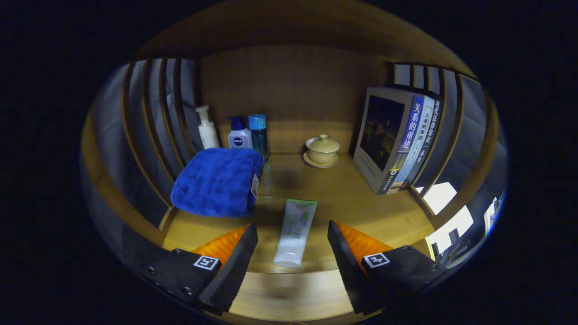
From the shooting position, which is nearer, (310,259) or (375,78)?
(310,259)

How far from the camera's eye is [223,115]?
1.181ft

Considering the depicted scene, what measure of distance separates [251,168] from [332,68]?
0.355 meters

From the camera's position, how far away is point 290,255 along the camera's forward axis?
0.521ft

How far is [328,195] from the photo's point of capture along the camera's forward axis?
0.987 feet

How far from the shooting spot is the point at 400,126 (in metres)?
0.206

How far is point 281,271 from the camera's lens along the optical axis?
164mm

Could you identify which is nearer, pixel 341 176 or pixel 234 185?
pixel 234 185

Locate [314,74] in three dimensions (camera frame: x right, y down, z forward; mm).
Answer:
(55, -279, 305)

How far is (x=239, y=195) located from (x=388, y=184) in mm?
300

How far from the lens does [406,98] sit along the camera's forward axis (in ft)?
0.559

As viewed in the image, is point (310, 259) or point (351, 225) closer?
point (310, 259)

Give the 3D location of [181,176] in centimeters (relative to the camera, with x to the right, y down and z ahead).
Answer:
(-23.1, 1.9, 24.4)

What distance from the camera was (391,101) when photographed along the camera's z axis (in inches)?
8.46

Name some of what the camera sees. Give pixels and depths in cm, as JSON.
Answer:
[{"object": "saucer", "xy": [326, 165], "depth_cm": 36.6}, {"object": "white pump bottle", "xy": [207, 128], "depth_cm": 32.4}, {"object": "folded blue towel", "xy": [216, 181], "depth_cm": 24.9}, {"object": "white-and-blue lotion bottle", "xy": [239, 134], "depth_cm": 34.0}, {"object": "blue bottle", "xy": [258, 133], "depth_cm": 33.9}, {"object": "wooden countertop", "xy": [352, 203], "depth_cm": 28.0}]

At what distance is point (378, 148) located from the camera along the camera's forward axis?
289 mm

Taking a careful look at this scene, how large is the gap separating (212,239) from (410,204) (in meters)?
0.422

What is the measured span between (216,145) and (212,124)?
7.0 centimetres
